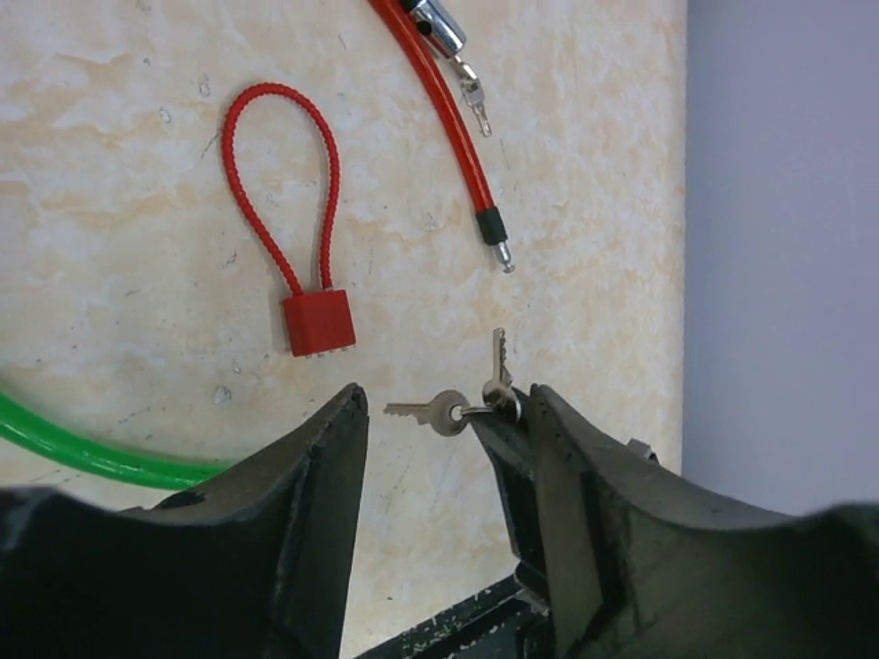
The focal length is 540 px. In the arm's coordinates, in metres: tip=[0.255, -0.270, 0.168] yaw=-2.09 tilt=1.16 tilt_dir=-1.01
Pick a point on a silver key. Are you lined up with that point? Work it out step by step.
Silver key: at (444, 412)
Where the gripper would land if lowered straight down: (219, 386)
Error right in the picture ≈ 0.013 m
Error up in the picture ≈ -0.005 m
Picture right, in the arm's axes = (cos(yaw), sin(yaw)) = (cos(-2.09), sin(-2.09)) = (-0.496, -0.868)
Picture up, in the arm's axes = (-sin(yaw), cos(yaw)) = (0.868, -0.496)
Move = error right × picture right + error up × picture up = 0.013 × (-0.496, -0.868) + (-0.005) × (0.868, -0.496) = (-0.011, -0.009) m
New position = tip + move = (0.255, -0.270) + (-0.011, -0.009) = (0.244, -0.279) m
Length of the move = √((-0.011)² + (-0.009)²) = 0.014 m
Lined up (within 0.02 m)? 0.014 < 0.02, so yes
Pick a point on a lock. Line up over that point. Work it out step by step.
Lock: at (447, 26)
Where the gripper would land if lowered straight down: (219, 386)
Error right in the picture ≈ 0.121 m
Error up in the picture ≈ 0.222 m
Picture right, in the arm's axes = (cos(yaw), sin(yaw)) = (cos(-2.09), sin(-2.09)) = (-0.496, -0.868)
Picture up, in the arm's axes = (-sin(yaw), cos(yaw)) = (0.868, -0.496)
Move = error right × picture right + error up × picture up = 0.121 × (-0.496, -0.868) + 0.222 × (0.868, -0.496) = (0.133, -0.215) m
New position = tip + move = (0.255, -0.270) + (0.133, -0.215) = (0.388, -0.485) m
Length of the move = √(0.133² + (-0.215)²) = 0.253 m
Lined up before moving (within 0.02 m)? 0.253 ≥ 0.02, so no
